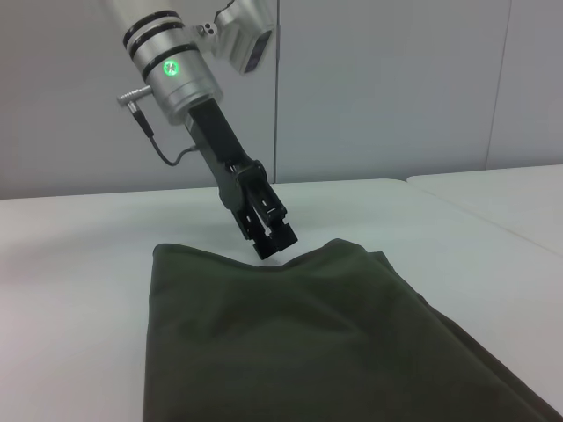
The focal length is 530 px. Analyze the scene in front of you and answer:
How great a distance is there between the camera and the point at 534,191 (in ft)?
2.626

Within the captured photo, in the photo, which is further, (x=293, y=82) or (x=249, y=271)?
(x=293, y=82)

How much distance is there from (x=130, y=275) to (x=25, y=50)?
0.366 meters

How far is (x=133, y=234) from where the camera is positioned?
59.4cm

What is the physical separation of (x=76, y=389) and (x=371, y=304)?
21.8 centimetres

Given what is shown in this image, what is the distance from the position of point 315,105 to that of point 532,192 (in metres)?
0.346

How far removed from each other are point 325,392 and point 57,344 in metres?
0.198

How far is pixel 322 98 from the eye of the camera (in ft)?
2.675

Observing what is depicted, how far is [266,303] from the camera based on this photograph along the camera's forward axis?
1.383ft

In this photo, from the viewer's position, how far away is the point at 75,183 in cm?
74.4

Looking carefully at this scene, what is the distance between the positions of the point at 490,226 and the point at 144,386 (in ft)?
1.541

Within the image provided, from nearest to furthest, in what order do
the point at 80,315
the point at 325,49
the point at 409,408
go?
the point at 409,408 → the point at 80,315 → the point at 325,49

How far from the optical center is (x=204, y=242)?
1.897 feet

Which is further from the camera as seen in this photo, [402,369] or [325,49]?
[325,49]

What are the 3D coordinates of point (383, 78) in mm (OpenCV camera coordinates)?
(150, -209, 836)

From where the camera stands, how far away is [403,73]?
33.20 inches

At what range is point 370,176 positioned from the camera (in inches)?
34.84

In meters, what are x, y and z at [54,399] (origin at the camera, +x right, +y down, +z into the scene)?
(-0.142, 0.115, 0.329)

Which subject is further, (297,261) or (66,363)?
(297,261)

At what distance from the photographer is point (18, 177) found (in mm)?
719

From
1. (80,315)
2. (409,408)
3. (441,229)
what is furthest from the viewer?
(441,229)

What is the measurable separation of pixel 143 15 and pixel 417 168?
58.0 centimetres

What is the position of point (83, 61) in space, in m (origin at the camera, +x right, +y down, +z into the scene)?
(-0.264, -0.196, 0.698)
